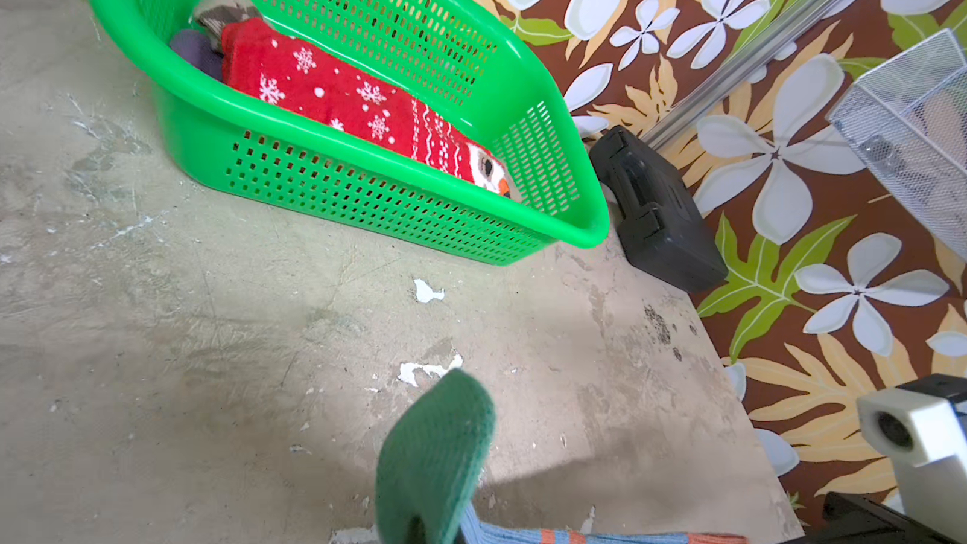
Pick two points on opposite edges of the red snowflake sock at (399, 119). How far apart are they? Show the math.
True span ≈ 22.4 cm
Edges: (222, 42), (503, 165)
Span in the image = sqrt((503 - 222)^2 + (165 - 42)^2) = 307 px
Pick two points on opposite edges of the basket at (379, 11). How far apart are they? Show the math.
True span ≈ 37.0 cm
Edges: (95, 13), (581, 146)
Span in the image = sqrt((581 - 95)^2 + (146 - 13)^2) = 504 px
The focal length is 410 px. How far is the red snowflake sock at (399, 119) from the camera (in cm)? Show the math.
Distance = focal length * true span / span in the image = 410 * 22.4 / 307 = 29.9 cm
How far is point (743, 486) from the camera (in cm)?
49.4
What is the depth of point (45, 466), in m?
0.168
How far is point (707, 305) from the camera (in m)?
0.716
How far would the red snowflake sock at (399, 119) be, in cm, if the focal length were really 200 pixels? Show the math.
Distance = focal length * true span / span in the image = 200 * 22.4 / 307 = 14.6 cm
